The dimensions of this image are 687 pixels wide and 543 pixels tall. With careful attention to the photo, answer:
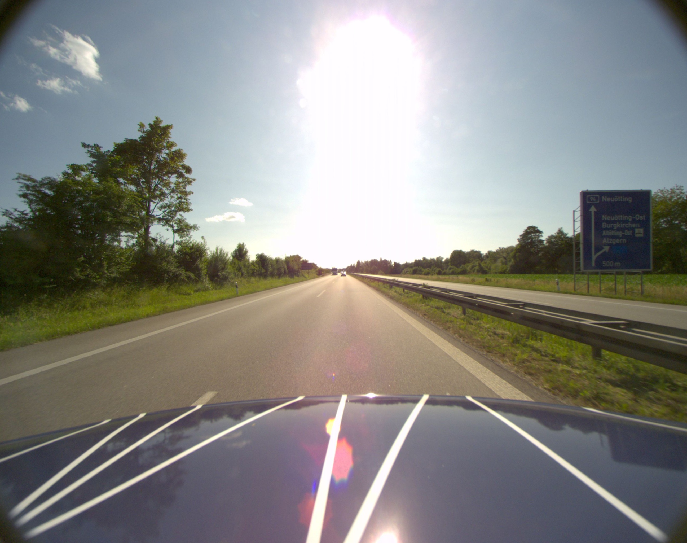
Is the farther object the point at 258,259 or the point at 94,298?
the point at 258,259

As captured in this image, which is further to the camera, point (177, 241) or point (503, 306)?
point (177, 241)

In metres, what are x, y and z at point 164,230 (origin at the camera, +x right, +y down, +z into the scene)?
(-13.39, -3.22, 17.90)

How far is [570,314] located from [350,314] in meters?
8.06

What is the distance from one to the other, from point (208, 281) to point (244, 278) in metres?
8.34

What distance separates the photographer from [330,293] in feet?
58.9

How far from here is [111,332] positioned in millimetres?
7720

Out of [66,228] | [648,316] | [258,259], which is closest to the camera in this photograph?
[648,316]

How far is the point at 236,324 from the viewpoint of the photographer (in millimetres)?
8363

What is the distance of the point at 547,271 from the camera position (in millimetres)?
72290

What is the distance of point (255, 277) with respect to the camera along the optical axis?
108 ft

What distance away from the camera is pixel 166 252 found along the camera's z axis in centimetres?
1620

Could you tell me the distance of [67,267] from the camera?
1074 centimetres

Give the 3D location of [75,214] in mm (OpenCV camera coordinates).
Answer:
(-12400, -2752, 11116)

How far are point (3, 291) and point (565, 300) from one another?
2537 centimetres

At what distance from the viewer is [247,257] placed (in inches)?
1502

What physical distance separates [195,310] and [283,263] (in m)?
36.0

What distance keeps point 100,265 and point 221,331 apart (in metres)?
10.5

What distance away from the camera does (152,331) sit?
25.0 feet

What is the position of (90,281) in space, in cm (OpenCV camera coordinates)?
(-1200, 33, 1139)

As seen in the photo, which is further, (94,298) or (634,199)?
(634,199)

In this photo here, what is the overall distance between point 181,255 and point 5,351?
48.9 ft

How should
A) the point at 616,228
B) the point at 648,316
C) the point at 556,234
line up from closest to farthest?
the point at 648,316 < the point at 616,228 < the point at 556,234
